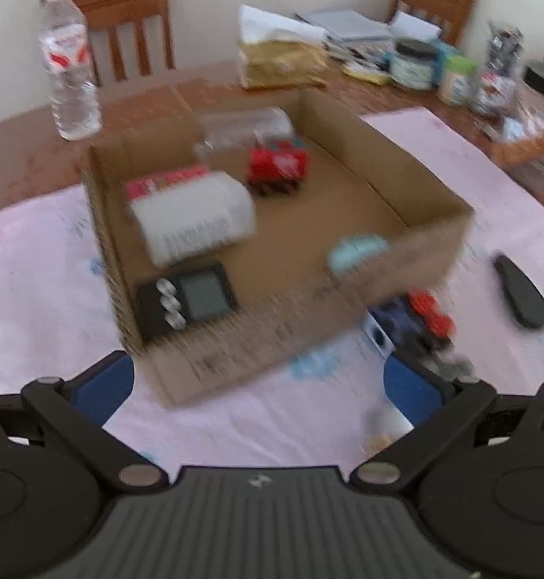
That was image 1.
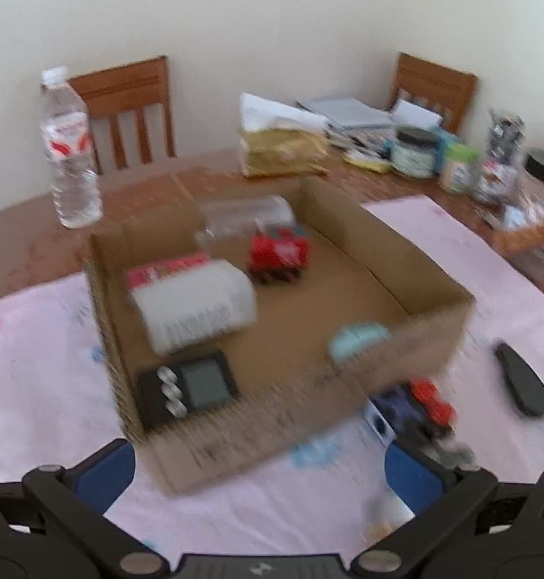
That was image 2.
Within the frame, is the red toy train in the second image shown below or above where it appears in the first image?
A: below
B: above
A
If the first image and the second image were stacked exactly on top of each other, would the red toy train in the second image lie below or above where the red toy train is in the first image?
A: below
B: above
A
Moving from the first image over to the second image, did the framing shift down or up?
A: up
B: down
A
